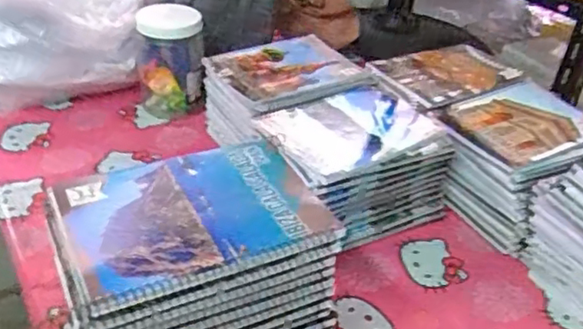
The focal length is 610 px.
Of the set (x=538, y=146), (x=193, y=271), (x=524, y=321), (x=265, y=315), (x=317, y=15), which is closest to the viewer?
(x=193, y=271)

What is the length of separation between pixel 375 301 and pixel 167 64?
1.625 ft

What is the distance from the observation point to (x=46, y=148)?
89.7 centimetres

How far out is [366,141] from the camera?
29.34 inches

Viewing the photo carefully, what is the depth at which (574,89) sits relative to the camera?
1114 mm

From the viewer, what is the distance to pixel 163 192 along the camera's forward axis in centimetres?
52.0

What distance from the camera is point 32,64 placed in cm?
82.5

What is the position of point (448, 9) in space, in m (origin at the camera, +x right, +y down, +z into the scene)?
(0.421, -0.415, 1.642)

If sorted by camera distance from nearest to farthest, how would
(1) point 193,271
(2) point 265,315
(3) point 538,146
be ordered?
(1) point 193,271, (2) point 265,315, (3) point 538,146

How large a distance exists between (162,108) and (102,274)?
1.856 feet

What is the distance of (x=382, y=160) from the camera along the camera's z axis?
711 mm

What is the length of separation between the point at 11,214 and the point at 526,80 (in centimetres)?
71.3

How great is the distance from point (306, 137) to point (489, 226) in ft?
0.834

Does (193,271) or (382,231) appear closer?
(193,271)

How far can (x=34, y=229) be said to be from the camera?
0.737 m

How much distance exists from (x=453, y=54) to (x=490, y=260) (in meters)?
0.366

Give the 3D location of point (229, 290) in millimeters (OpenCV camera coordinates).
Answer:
(-47, 94, 462)

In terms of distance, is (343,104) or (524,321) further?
(343,104)

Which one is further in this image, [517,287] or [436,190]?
[436,190]

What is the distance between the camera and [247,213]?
19.79 inches

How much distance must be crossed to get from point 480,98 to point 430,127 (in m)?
0.122

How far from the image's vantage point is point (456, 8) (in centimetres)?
164.7

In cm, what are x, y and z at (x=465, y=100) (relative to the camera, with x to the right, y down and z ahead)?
(23.6, -8.7, 83.1)
